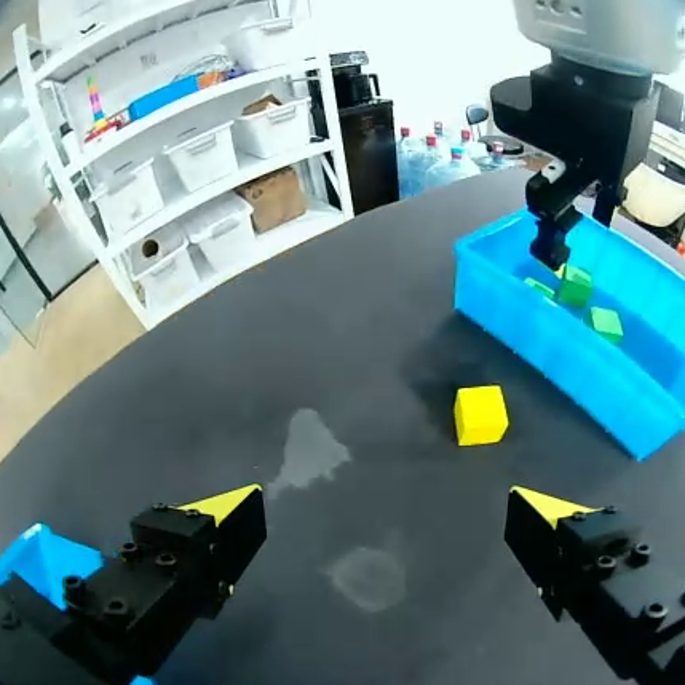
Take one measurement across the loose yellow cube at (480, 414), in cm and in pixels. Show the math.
Real size ~ 4.1 cm
Endpoints: (478, 387), (483, 445)
Size in pixels = sqrt((483 - 478)**2 + (445 - 387)**2) = 58 px
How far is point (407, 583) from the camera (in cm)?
17.9
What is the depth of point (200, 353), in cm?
30.6
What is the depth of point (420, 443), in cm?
23.7
